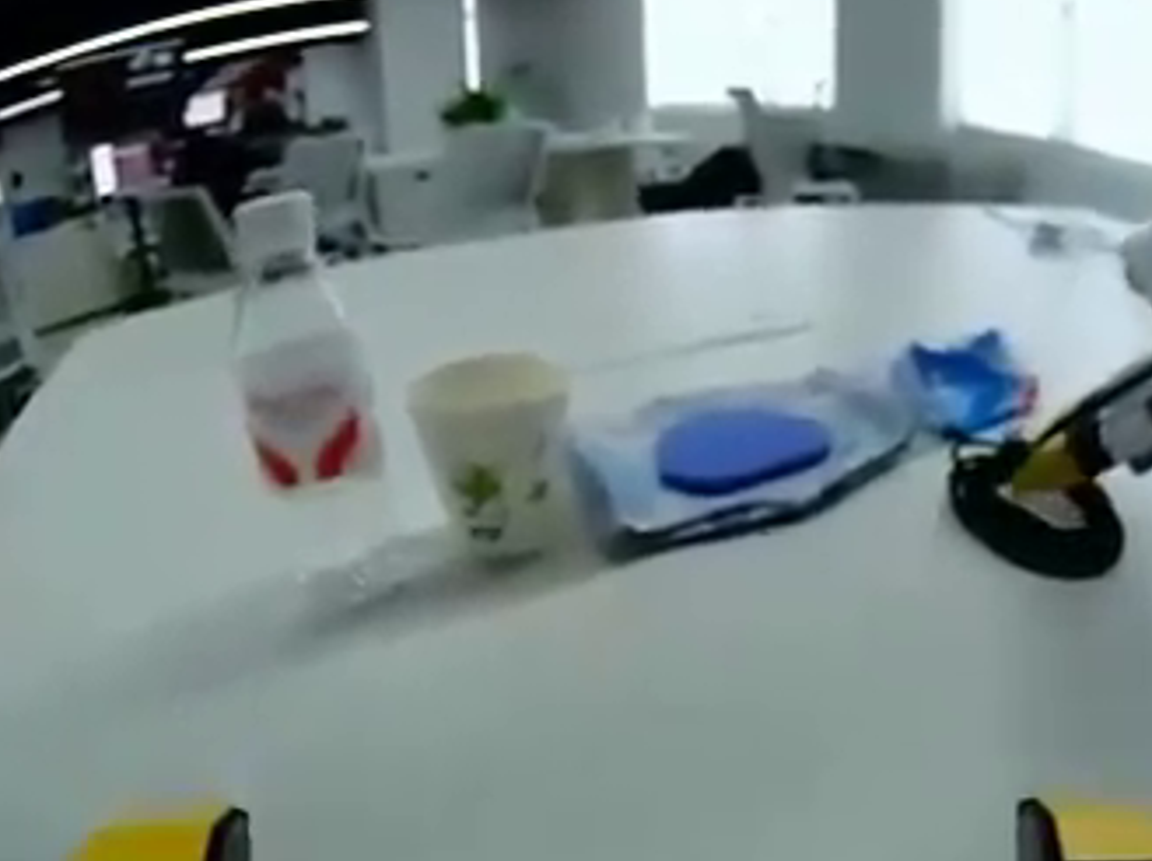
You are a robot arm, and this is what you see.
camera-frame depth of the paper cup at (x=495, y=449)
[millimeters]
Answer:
310 mm
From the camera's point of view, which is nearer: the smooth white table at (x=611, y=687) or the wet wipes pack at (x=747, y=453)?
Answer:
the smooth white table
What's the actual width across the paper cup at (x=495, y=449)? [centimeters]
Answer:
6.0 cm
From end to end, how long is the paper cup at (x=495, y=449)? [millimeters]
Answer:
98 mm
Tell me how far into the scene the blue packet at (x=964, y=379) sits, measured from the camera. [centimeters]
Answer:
48.8 cm
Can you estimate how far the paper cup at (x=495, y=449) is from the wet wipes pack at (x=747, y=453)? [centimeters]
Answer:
15.6 cm
